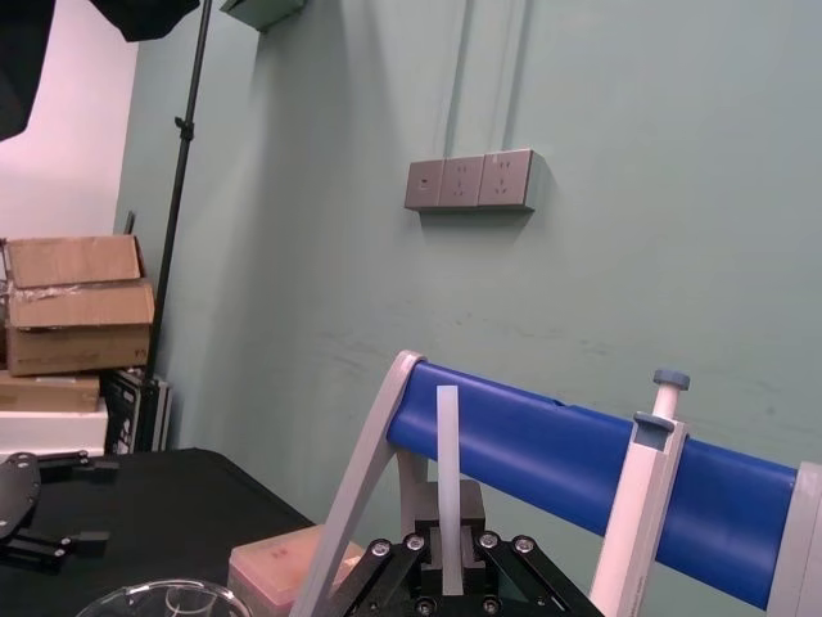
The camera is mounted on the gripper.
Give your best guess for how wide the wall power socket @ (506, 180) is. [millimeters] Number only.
92
